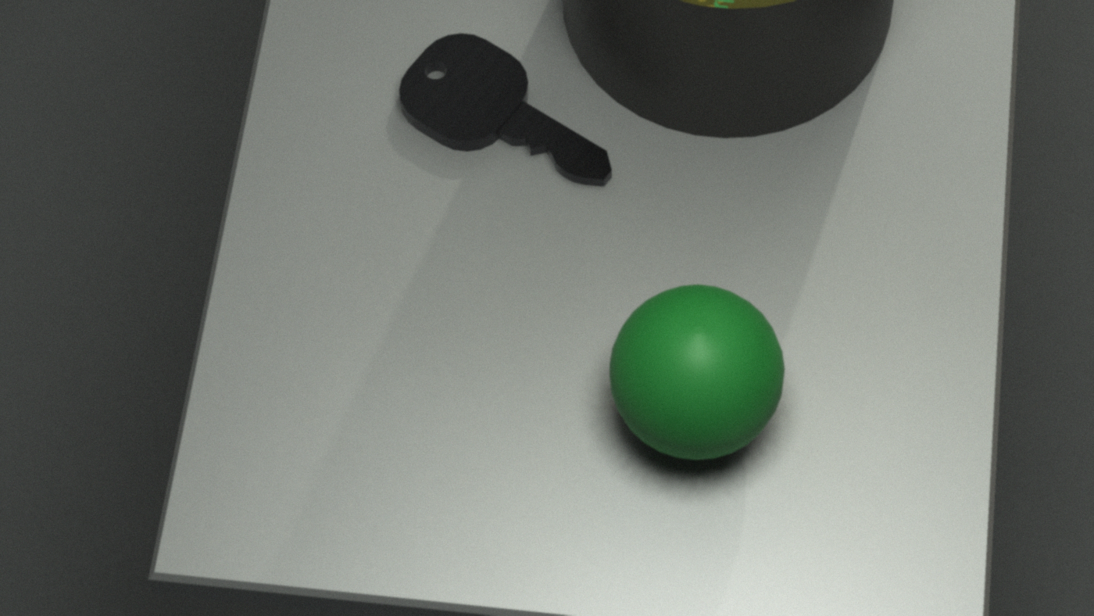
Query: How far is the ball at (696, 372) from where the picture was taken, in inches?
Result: 18.0 inches
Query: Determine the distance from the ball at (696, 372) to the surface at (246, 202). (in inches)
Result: 3.7 inches
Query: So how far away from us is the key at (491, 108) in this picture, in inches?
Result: 20.1 inches
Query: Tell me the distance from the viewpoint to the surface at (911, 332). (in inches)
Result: 19.3 inches
